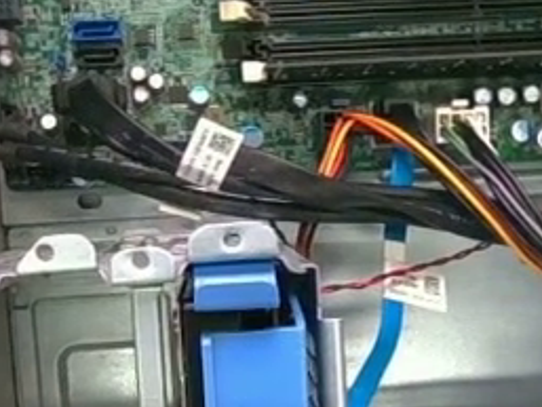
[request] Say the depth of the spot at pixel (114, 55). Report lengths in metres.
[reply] roughly 0.296 metres
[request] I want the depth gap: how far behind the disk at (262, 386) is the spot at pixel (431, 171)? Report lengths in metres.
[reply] roughly 0.098 metres
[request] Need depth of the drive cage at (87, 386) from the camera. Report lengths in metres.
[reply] roughly 0.315 metres
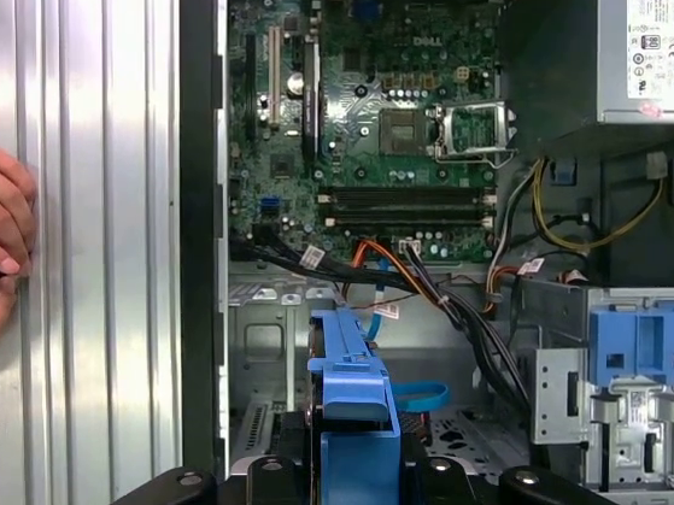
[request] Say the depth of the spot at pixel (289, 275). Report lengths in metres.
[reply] roughly 0.440 metres
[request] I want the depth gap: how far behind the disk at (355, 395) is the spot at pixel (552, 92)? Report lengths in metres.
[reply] roughly 0.232 metres
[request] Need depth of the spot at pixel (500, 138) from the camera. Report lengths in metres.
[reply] roughly 0.424 metres
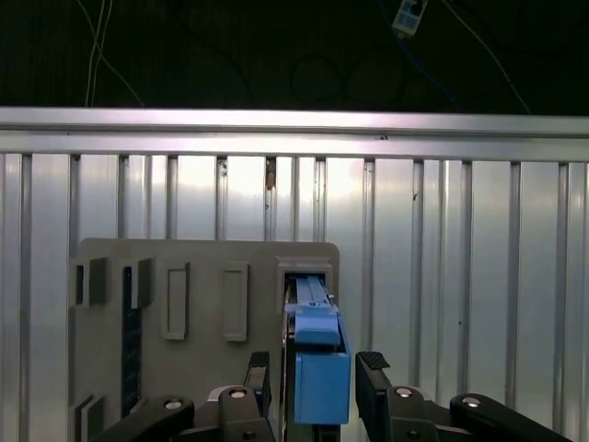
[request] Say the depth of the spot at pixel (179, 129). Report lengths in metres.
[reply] roughly 0.296 metres
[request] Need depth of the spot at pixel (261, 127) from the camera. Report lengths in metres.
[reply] roughly 0.294 metres
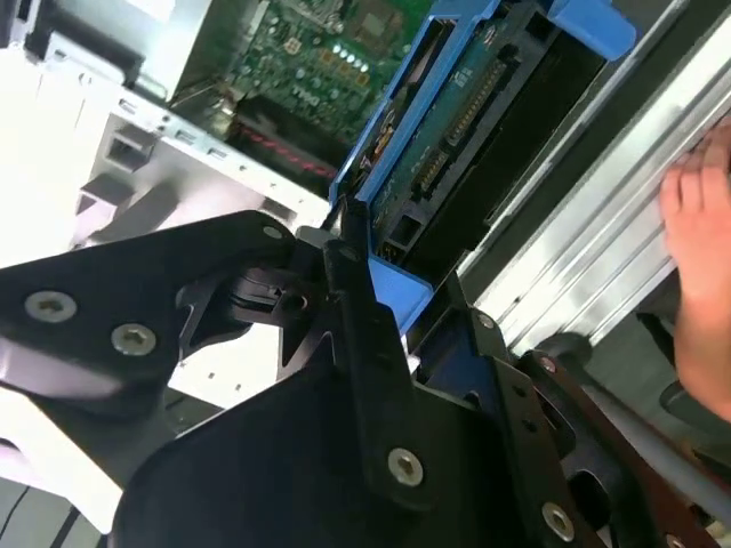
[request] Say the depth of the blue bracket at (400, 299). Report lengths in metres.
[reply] roughly 0.125 metres
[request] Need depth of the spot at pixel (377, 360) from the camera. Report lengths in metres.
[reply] roughly 0.081 metres
